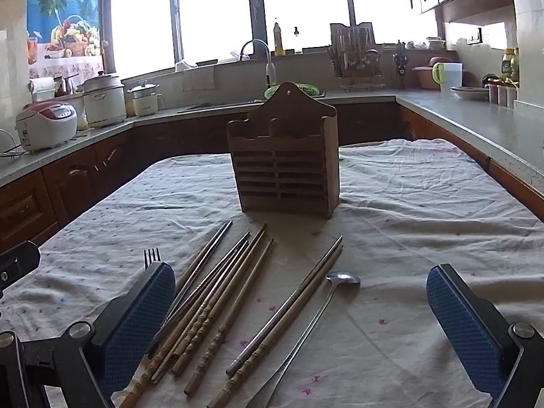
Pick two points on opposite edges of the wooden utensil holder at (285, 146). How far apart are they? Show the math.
Physical span ≈ 18.8 cm
Edges: (280, 85), (284, 211)
Apparent span = √((284 − 280)² + (211 − 85)²) = 126 px
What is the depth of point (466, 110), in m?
0.866
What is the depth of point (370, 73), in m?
1.709
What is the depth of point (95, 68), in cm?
198.1
